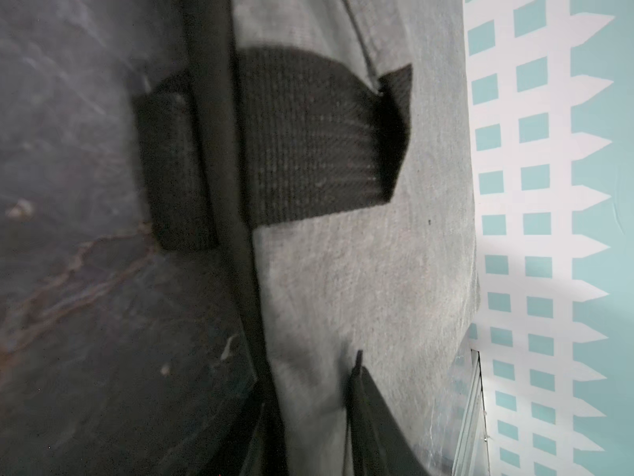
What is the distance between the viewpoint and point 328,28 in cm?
6.4

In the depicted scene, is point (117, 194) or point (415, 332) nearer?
point (117, 194)

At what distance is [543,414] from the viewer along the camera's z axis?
1.449 ft

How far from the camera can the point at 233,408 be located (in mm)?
88

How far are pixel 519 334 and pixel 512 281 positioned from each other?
84 millimetres

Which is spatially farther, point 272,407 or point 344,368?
point 344,368

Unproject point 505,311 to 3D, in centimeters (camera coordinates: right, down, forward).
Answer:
(30.0, 10.9, 43.2)

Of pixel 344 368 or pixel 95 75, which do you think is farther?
pixel 344 368

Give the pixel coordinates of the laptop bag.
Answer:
[361,268]

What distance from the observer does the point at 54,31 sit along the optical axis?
0.177ft

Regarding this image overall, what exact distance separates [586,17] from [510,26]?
0.071 m

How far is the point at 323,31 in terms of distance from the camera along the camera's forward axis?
0.063 metres

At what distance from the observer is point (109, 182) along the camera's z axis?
0.061m

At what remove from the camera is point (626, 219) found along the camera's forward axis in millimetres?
326

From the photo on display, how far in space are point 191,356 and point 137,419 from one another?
1.7 centimetres

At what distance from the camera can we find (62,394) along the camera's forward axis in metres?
0.056

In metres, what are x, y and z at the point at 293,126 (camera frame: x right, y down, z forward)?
(-0.005, -0.024, 0.060)

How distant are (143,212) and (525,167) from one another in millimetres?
454
